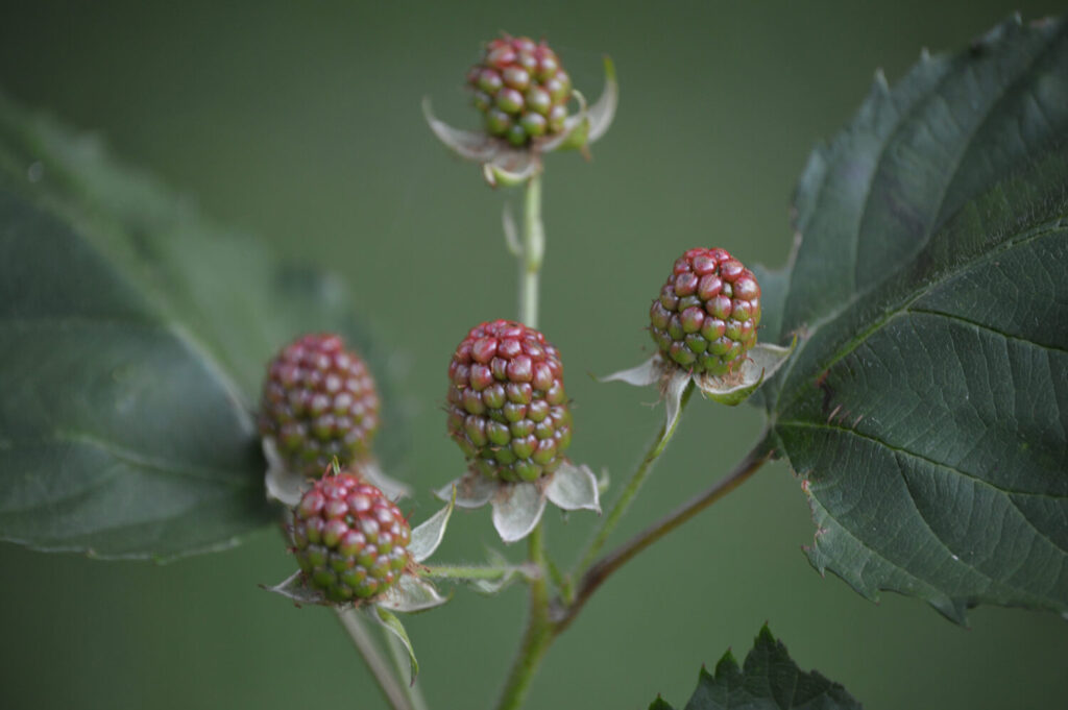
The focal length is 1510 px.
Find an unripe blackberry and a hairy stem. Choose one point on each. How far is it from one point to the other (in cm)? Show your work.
Unripe blackberry: at (509, 401), depth ≈ 15.4 cm
Hairy stem: at (661, 529), depth ≈ 16.0 cm
Gap across the image ≈ 2.1 cm
Depth gap = 16.0 − 15.4 = 0.6 cm
Distance = √(gap across the image² + depth gap²) = √(2.1² + 0.6²) = 2.2 cm
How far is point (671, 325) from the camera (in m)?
0.153
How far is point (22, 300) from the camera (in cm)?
20.0
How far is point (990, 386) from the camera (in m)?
0.151
